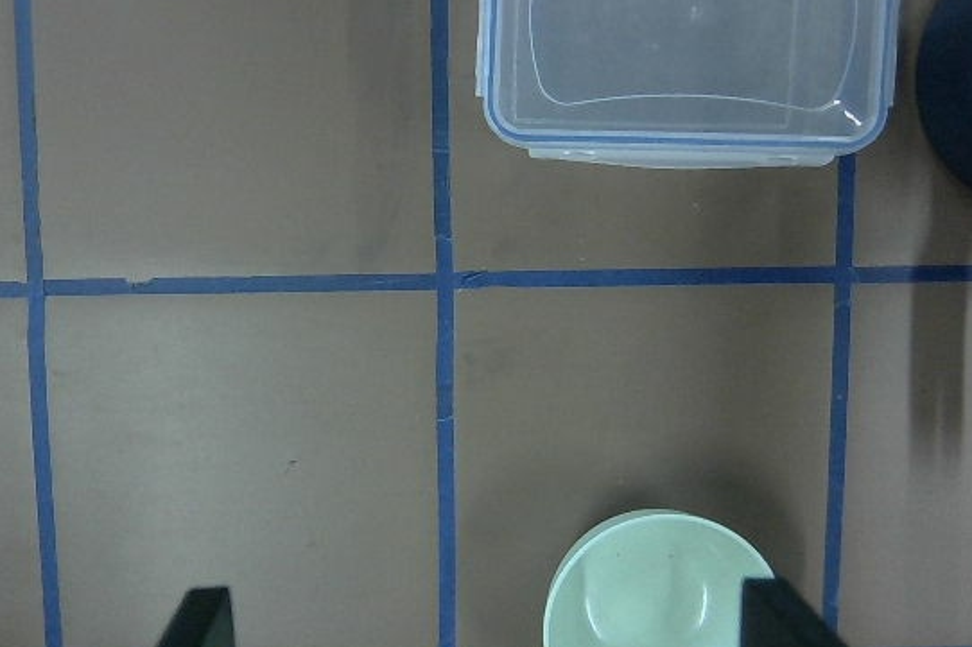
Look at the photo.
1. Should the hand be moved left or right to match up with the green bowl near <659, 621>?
Right
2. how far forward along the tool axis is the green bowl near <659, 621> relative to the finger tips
Roughly 12.9 in
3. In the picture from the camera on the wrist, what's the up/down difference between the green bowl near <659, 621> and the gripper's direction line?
Down 6.8 in
